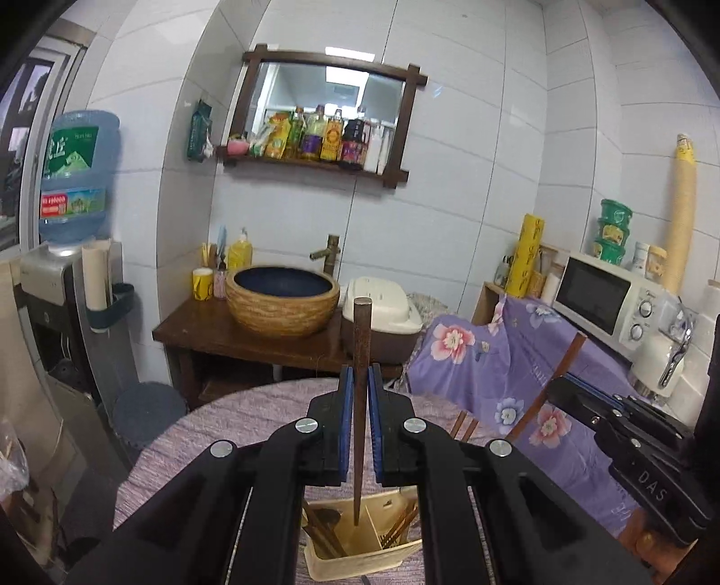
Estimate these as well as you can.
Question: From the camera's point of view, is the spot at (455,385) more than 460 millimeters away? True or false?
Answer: True.

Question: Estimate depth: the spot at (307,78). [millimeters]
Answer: 851 millimeters.

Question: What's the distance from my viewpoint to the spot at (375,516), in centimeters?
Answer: 25.8 centimeters.

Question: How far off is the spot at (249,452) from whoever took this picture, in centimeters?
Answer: 7.3 centimeters.

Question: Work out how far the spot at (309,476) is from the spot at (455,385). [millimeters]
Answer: 800 millimeters.

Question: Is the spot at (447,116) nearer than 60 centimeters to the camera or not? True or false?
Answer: False.

